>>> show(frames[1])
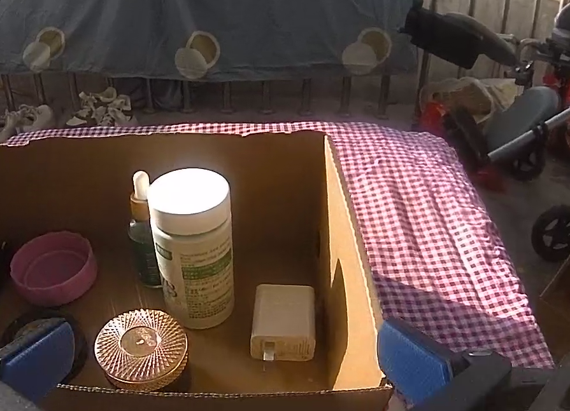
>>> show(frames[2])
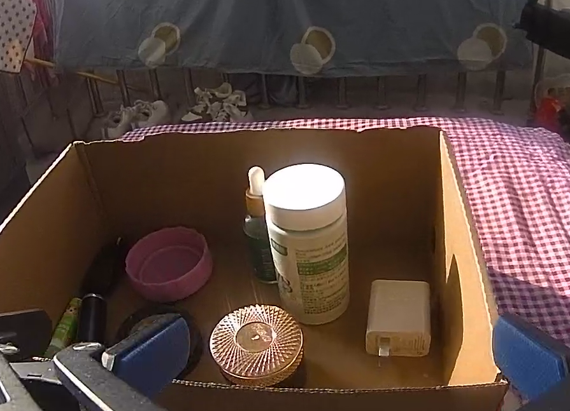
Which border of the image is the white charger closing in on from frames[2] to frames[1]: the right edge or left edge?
Left edge.
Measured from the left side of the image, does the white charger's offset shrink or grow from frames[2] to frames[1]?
Shrink.
